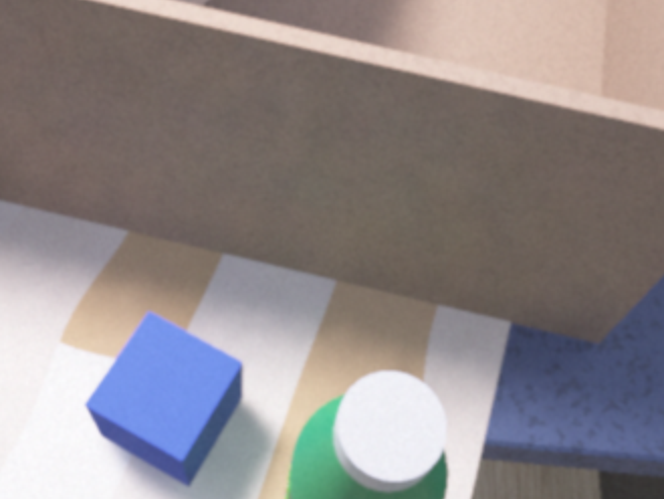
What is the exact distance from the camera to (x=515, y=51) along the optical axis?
513 millimetres

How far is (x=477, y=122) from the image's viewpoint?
0.981ft

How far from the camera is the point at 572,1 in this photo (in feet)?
1.76

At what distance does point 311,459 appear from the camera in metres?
0.26

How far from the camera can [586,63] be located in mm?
513
